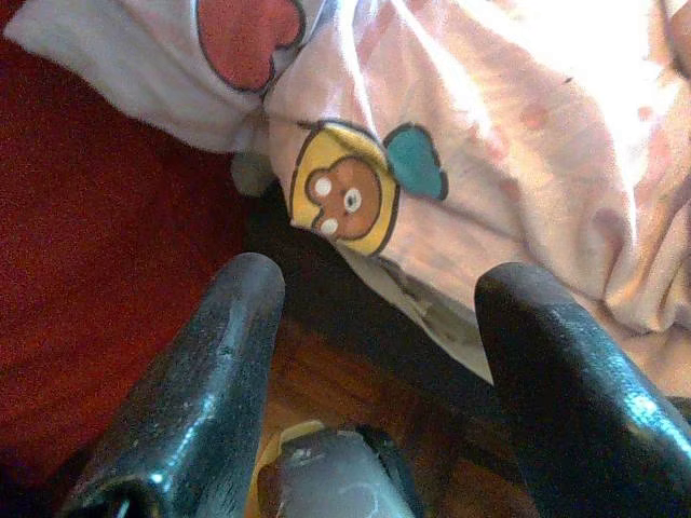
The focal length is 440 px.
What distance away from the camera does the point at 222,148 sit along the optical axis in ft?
1.018

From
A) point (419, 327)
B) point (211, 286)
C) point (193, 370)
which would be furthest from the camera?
point (419, 327)

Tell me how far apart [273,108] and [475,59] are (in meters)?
0.117

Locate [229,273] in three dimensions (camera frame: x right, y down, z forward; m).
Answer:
(-0.024, 0.003, 0.090)

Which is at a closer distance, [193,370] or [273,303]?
[193,370]

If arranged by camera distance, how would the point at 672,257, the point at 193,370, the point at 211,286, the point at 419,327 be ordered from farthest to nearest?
the point at 419,327
the point at 672,257
the point at 211,286
the point at 193,370

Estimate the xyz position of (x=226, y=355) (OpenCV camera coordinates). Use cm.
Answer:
(-1.7, 1.4, 6.4)

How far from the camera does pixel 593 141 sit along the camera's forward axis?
221 mm

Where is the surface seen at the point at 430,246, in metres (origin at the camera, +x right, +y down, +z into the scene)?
(0.052, -0.008, 0.266)

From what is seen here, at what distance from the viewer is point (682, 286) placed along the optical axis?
21.1 centimetres

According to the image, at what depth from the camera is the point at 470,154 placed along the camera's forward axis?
0.775 ft

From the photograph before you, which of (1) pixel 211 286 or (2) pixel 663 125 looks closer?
(1) pixel 211 286

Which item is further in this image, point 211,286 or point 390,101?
point 390,101

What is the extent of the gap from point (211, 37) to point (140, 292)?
263 millimetres

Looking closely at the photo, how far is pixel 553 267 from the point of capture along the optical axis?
9.62 inches

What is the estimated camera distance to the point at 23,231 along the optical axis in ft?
0.941

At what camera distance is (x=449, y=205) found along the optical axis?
251 mm

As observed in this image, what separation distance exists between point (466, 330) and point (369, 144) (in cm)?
18.8

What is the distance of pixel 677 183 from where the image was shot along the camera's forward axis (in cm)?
21.7

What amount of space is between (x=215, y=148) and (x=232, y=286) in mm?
248

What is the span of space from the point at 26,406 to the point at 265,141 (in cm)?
29.3

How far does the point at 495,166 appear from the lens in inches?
9.23

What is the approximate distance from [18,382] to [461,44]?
1.289ft
